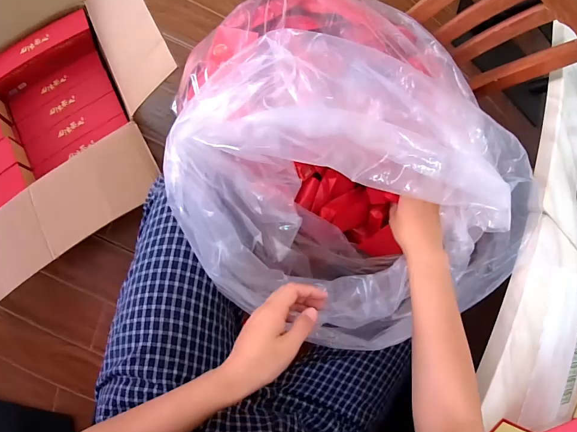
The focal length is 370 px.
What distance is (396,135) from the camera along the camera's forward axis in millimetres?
365

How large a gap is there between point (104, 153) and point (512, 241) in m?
0.725

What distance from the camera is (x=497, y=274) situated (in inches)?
17.84

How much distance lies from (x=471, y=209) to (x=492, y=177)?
5.9 cm

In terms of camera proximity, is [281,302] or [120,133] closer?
[281,302]

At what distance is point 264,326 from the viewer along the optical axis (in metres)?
0.347

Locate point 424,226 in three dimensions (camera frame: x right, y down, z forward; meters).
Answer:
(0.164, 0.011, 0.427)

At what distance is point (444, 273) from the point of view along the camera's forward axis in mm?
393

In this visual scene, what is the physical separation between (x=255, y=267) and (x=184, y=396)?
0.650 ft

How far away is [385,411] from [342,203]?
1.120ft

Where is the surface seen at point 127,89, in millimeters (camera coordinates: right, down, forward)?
(-326, -263, 665)

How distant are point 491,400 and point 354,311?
0.231 meters

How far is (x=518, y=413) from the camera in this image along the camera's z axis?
41.2cm

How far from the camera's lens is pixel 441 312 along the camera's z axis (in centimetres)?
36.8

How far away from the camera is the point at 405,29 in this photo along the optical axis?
487 mm

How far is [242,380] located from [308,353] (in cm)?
27.2

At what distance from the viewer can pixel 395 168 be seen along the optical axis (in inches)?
14.05

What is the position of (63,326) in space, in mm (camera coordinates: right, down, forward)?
(-617, 273, 833)

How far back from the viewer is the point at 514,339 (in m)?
0.400
